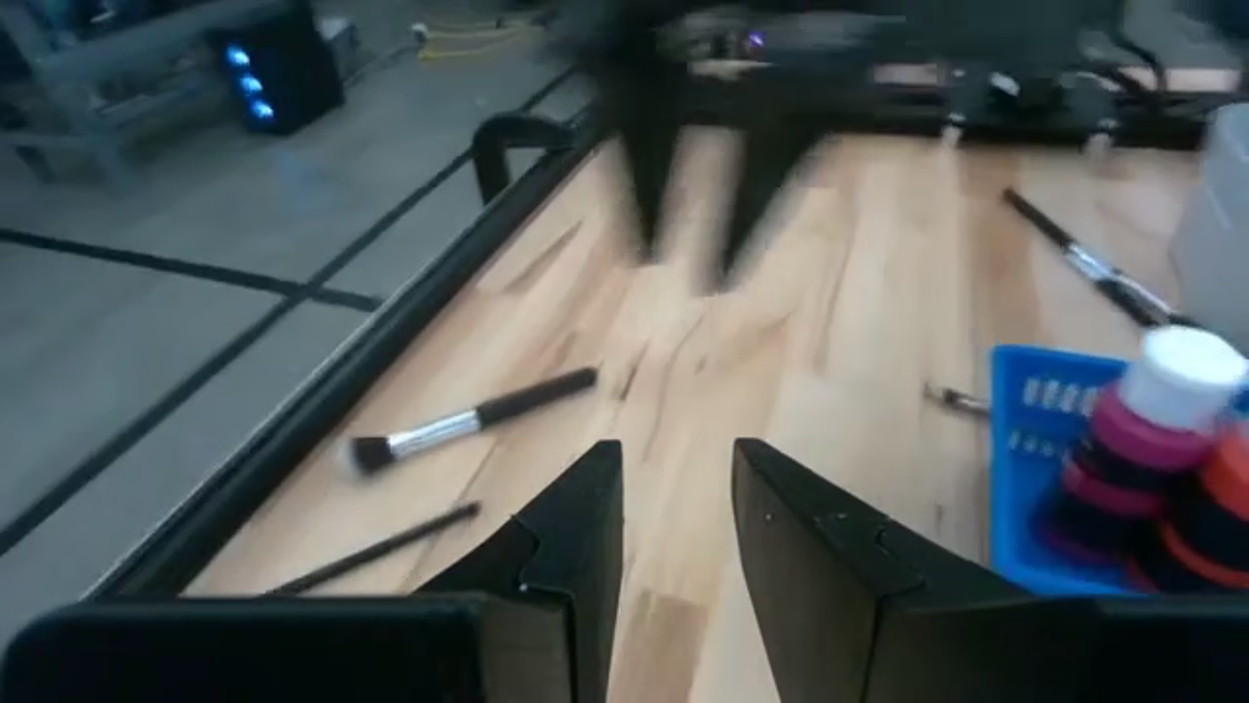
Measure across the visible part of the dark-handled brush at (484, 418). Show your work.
Actual size ≈ 13.3 cm
Opposite edges: (346, 461), (592, 386)
Size in the image = √((592 − 346)² + (461 − 386)²) = 257 px
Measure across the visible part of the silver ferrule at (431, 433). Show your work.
Actual size ≈ 4.7 cm
Opposite edges: (390, 448), (477, 418)
Size in the image = √((477 − 390)² + (448 − 418)²) = 92 px
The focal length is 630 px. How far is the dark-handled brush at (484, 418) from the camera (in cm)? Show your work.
Depth = focal length × actual size / size in the image = 630 × 13.3 / 257 = 32.6 cm
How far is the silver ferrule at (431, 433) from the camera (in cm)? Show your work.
Depth = focal length × actual size / size in the image = 630 × 4.7 / 92 = 32.2 cm
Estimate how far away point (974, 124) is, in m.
0.51
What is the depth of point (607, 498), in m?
0.08
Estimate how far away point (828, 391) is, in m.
0.34
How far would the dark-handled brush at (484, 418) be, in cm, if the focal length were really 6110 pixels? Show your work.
Depth = focal length × actual size / size in the image = 6110 × 13.3 / 257 = 316.2 cm
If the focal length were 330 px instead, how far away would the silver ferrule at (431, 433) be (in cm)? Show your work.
Depth = focal length × actual size / size in the image = 330 × 4.7 / 92 = 16.9 cm
